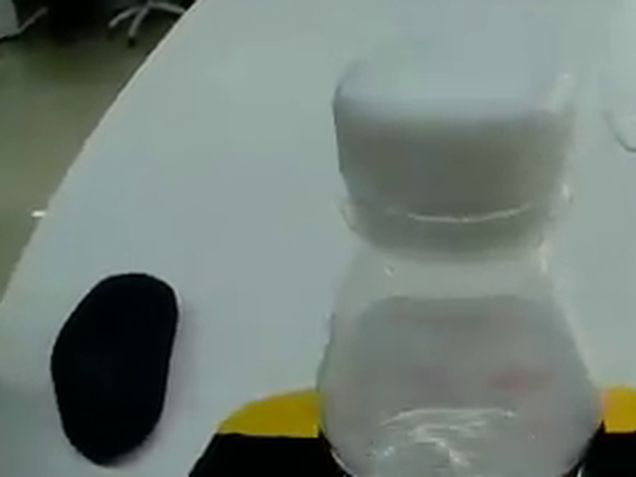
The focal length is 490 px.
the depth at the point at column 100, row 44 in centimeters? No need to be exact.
257 centimetres
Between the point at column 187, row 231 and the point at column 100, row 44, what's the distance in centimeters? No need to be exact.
281 centimetres
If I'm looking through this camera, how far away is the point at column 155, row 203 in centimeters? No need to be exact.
33 centimetres
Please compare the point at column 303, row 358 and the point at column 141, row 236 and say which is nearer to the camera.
the point at column 303, row 358
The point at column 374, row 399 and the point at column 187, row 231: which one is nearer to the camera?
the point at column 374, row 399
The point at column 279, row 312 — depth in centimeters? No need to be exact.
26 centimetres
